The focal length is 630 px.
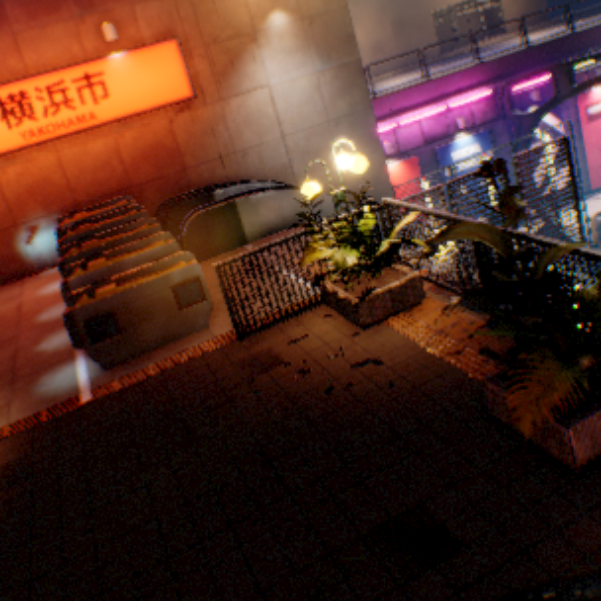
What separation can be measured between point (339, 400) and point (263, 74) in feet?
40.5

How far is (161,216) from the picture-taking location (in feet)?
54.4

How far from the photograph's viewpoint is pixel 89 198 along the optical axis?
16.2 metres

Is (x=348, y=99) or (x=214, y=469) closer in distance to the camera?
(x=214, y=469)

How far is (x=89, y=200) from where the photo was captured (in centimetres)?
1625

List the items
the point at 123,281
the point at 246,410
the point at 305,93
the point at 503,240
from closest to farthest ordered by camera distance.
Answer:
the point at 503,240 < the point at 246,410 < the point at 123,281 < the point at 305,93

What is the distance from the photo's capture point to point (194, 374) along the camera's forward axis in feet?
28.7

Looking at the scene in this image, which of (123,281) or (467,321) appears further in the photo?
(123,281)

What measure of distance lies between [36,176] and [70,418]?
30.2ft

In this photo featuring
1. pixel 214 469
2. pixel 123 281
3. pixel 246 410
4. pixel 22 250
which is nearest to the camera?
pixel 214 469

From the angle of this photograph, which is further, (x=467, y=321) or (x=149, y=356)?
(x=149, y=356)

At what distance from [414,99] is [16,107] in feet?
48.4

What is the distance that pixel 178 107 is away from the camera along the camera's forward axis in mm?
16405

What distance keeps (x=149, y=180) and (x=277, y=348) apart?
9574mm

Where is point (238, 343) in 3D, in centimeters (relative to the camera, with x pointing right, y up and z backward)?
(-91, -55, -927)

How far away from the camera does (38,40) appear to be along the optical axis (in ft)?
48.1

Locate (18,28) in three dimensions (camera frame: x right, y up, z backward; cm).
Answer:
(-690, 664, -1443)

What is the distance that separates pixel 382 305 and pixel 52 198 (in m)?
10.8

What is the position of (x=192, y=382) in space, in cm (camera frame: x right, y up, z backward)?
(-143, -102, -856)

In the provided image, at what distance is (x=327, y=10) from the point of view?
17.2 meters

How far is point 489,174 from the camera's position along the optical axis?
15.8 feet

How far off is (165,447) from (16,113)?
1113cm

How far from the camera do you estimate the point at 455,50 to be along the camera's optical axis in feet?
152
